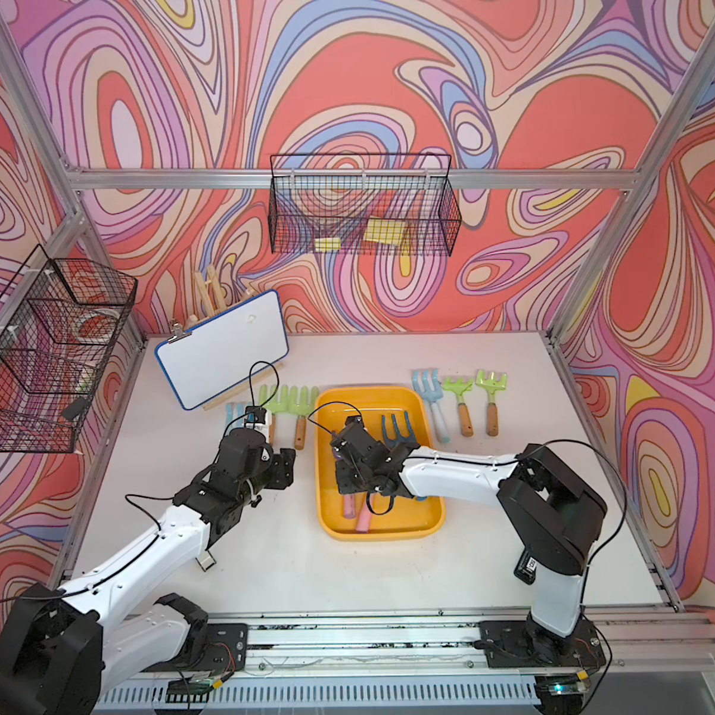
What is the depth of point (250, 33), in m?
0.753
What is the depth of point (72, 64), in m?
0.768
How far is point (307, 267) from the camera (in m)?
1.113
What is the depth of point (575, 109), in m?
0.838
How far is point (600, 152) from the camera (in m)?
0.897
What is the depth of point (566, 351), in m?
1.226
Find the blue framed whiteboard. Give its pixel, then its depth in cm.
(213, 358), 66.5 cm
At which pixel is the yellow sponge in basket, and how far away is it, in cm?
(390, 232), 91.4 cm
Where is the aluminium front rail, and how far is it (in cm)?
(425, 667), 73.9 cm
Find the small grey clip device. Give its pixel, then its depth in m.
(205, 559), 0.823 m
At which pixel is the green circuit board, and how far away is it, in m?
(195, 687), 0.718 m
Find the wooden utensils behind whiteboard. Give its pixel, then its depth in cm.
(207, 296), 90.7 cm
